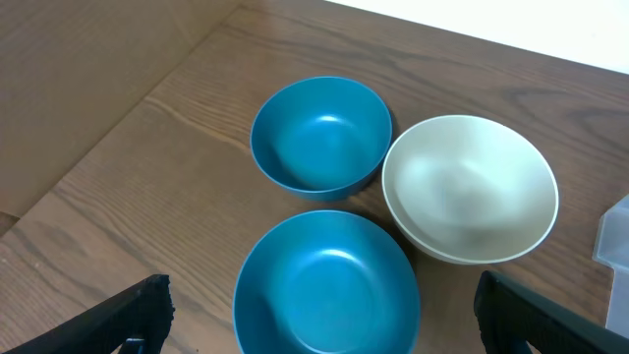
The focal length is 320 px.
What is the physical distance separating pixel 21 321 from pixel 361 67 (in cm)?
56.1

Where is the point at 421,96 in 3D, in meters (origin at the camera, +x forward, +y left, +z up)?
(0.466, -0.152, 0.118)

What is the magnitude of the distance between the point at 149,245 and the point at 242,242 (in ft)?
0.398

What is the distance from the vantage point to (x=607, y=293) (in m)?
0.315

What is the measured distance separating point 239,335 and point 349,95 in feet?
1.017

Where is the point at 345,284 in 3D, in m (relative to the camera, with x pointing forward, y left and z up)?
(0.344, -0.030, -0.115)

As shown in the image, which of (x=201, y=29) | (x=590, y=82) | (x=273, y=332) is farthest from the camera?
(x=201, y=29)

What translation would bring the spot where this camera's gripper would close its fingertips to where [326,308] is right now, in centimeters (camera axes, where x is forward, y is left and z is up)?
(24.0, -1.1, -10.4)

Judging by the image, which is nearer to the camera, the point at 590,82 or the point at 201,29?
the point at 590,82

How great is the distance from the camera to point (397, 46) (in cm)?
52.2

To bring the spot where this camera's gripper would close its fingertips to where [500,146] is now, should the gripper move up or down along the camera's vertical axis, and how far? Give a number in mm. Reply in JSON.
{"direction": "up", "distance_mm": 69}

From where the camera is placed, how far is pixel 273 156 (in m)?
0.422

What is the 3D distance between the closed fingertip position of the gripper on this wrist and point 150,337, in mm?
46

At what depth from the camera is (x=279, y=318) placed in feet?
1.093

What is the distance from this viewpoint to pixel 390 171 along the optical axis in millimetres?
360

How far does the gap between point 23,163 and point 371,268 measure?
0.477 m

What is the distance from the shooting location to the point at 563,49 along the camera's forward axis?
0.460m

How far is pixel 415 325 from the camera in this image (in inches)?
10.48

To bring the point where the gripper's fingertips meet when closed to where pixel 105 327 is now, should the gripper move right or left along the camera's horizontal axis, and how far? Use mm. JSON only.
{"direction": "left", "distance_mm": 44}

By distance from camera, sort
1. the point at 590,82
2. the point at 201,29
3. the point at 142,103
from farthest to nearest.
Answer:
the point at 201,29 > the point at 142,103 > the point at 590,82

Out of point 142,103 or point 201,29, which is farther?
point 201,29

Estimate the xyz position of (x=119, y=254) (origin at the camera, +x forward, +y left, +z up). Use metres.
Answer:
(0.401, 0.251, -0.097)

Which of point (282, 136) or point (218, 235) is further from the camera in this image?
point (282, 136)

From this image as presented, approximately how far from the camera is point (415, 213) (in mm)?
380

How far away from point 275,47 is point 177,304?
43.0 centimetres

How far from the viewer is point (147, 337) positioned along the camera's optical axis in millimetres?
84

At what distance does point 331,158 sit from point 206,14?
385mm
